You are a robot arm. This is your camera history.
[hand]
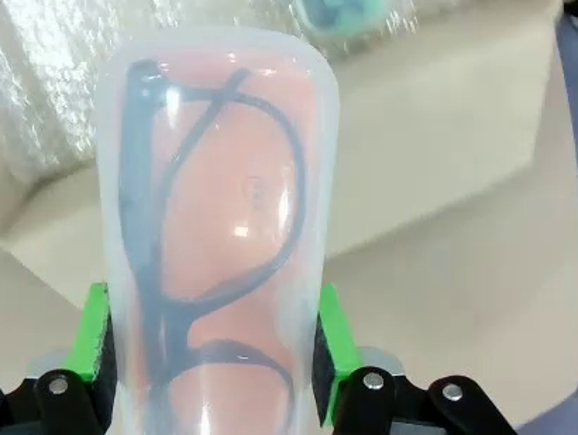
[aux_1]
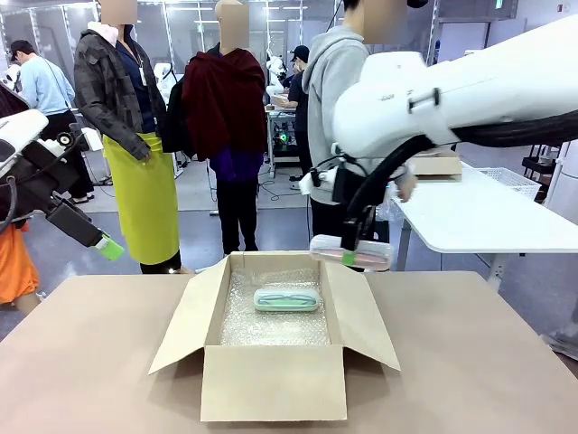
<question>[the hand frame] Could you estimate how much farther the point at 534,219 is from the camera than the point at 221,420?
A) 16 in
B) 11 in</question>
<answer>B) 11 in</answer>
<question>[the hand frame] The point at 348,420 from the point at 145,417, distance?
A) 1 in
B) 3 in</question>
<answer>B) 3 in</answer>
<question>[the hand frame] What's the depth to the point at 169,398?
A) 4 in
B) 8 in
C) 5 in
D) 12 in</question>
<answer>C) 5 in</answer>
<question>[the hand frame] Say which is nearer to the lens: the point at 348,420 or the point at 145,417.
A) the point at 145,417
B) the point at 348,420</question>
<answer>B) the point at 348,420</answer>
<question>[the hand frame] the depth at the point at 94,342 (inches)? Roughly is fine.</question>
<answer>5 in</answer>
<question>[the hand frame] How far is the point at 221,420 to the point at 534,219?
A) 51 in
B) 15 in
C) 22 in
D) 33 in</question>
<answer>B) 15 in</answer>
